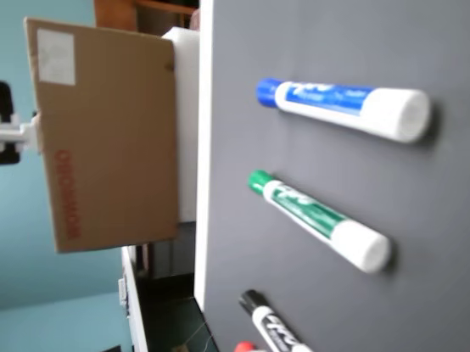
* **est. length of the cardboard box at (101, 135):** 417 mm
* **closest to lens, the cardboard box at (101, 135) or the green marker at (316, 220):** the green marker
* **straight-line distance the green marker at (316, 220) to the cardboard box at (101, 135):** 551 mm
